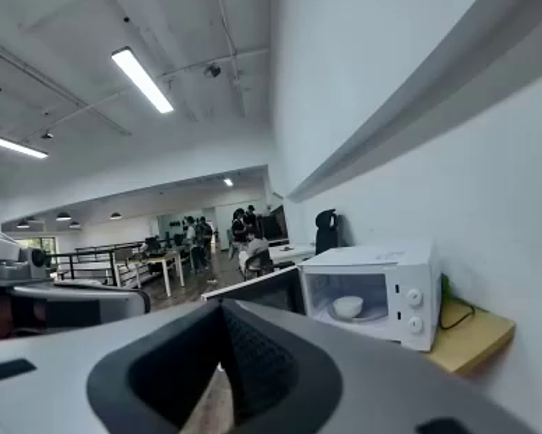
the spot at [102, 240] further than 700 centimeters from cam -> No.
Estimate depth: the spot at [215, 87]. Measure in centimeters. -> 268.7 centimeters.
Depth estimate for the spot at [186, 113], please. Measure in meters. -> 3.175 meters.
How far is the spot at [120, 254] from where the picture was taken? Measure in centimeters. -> 337.7 centimeters.
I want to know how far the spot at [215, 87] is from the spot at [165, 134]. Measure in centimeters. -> 138.9 centimeters.
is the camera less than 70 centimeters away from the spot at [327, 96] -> No.
